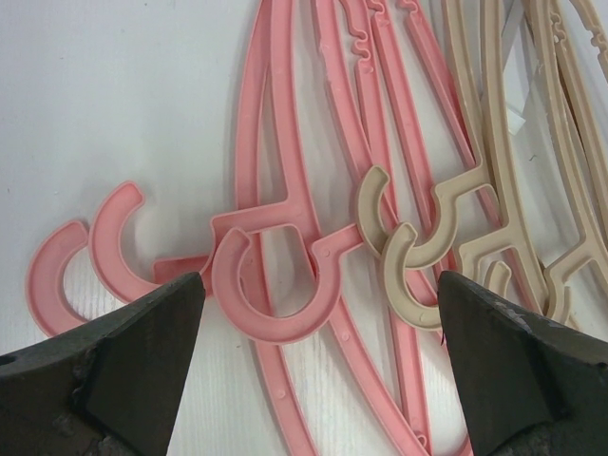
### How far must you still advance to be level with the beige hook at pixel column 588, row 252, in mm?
about 109 mm

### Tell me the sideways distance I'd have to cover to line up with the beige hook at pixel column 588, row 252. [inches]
right 8 in

